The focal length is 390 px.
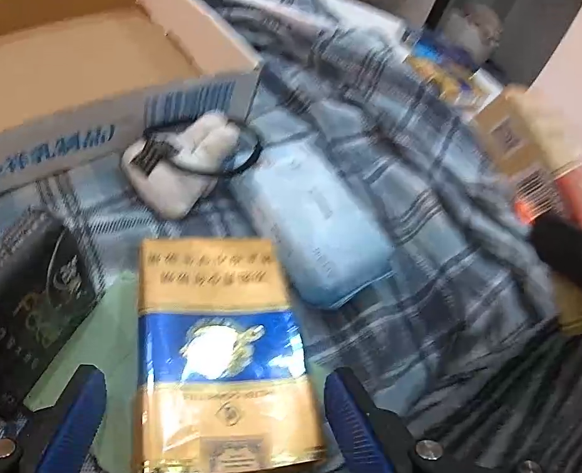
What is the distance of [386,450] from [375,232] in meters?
0.103

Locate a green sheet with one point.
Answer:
[111, 404]

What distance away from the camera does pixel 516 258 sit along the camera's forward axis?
0.204 m

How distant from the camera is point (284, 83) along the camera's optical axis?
237 mm

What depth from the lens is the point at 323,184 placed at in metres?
0.172

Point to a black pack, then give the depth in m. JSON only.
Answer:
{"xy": [12, 317], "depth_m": 0.085}

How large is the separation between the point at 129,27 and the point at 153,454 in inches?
11.31

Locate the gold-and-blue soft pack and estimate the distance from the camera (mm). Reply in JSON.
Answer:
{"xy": [224, 359], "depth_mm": 110}

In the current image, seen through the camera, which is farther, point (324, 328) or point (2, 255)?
point (324, 328)

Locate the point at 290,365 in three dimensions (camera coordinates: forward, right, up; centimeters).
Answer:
(11.6, 0.1, -4.0)

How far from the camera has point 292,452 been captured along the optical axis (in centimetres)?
9.8

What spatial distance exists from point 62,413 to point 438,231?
188 mm

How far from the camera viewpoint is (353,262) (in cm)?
15.3

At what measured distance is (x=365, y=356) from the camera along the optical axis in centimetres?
15.0

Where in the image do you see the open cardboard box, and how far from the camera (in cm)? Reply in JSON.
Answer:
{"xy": [37, 146], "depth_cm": 13.9}

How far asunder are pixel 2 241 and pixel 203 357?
6.9 centimetres

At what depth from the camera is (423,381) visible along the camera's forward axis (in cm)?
14.8

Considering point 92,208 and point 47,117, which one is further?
point 92,208

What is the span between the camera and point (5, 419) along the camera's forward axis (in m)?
0.092

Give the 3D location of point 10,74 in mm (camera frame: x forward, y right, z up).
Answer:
(188, -176, 114)
